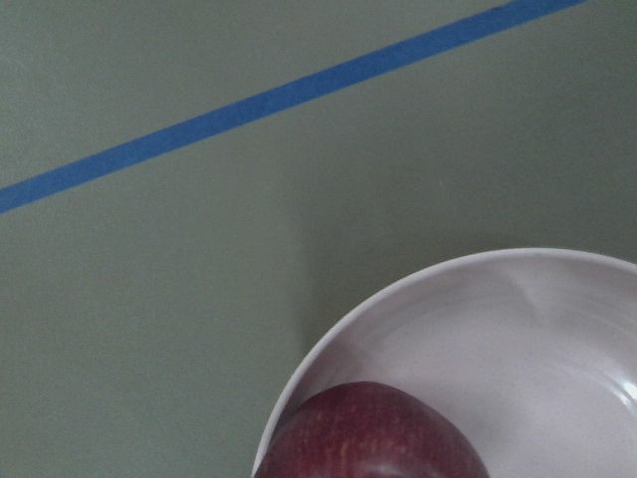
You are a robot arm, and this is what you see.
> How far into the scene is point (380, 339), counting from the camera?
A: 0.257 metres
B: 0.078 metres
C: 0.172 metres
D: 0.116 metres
C: 0.172 metres
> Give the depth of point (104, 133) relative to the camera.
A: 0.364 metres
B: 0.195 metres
B: 0.195 metres
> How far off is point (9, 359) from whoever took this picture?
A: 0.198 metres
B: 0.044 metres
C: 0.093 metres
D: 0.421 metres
A: 0.198 metres
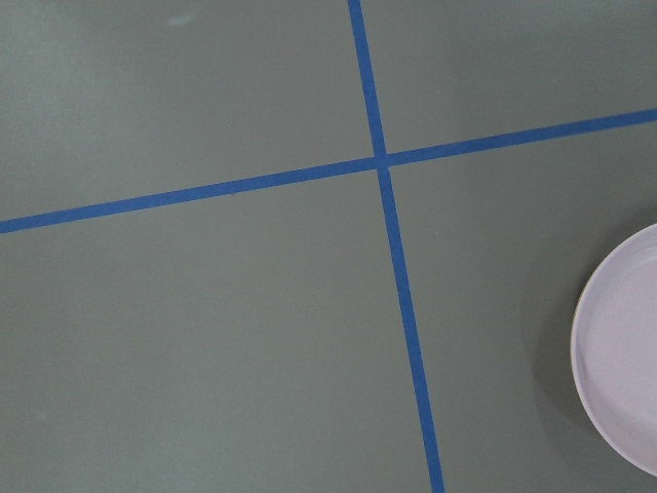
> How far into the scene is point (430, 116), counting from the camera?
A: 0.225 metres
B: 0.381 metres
B: 0.381 metres
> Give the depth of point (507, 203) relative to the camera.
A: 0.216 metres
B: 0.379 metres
B: 0.379 metres
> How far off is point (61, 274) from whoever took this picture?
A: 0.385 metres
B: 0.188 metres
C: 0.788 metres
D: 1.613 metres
A: 0.385 metres
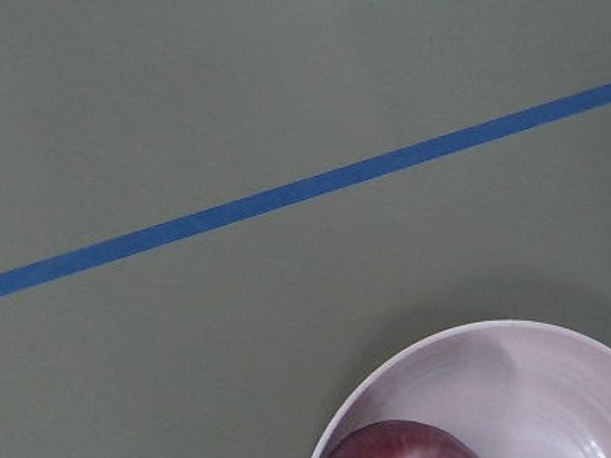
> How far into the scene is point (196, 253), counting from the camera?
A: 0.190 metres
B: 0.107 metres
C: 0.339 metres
C: 0.339 metres
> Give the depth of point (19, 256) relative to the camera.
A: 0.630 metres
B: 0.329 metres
B: 0.329 metres
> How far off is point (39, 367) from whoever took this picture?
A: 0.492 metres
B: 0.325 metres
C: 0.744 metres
B: 0.325 metres
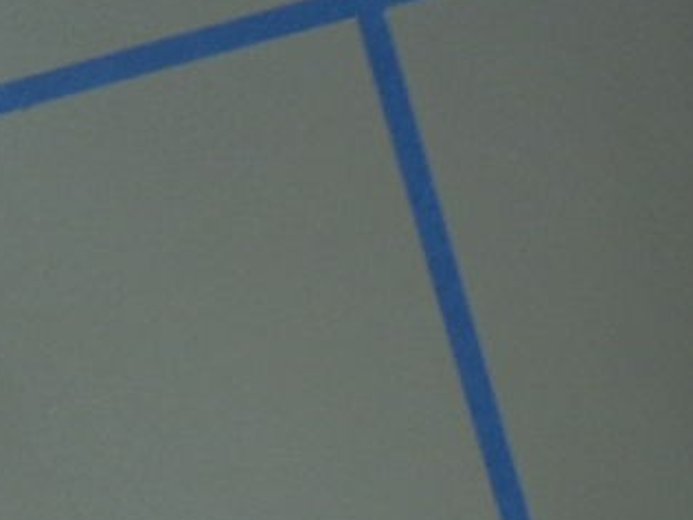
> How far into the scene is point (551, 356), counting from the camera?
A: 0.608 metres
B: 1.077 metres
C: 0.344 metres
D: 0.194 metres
C: 0.344 metres
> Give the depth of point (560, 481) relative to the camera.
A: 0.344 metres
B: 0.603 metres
A: 0.344 metres
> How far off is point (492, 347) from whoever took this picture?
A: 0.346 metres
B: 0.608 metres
A: 0.346 metres
